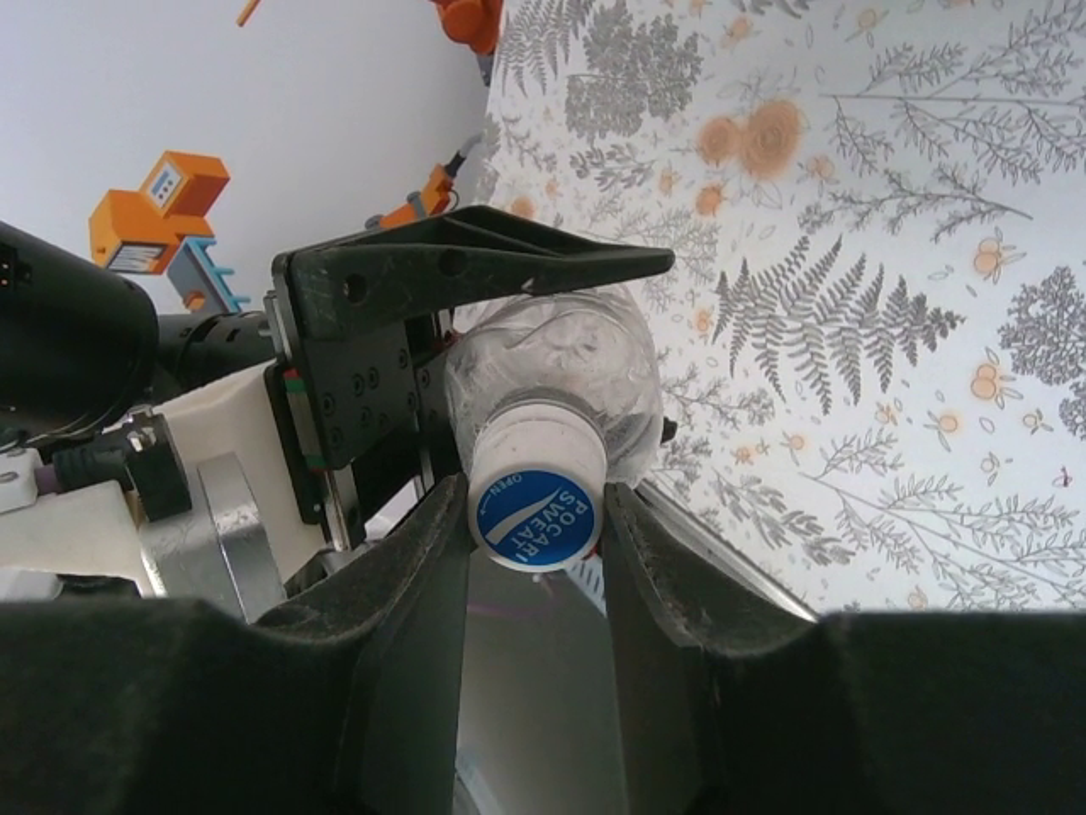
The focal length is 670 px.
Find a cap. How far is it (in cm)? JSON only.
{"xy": [540, 454], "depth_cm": 13.5}
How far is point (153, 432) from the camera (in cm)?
13.6
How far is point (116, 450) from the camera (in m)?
0.133
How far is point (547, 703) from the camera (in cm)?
65.4
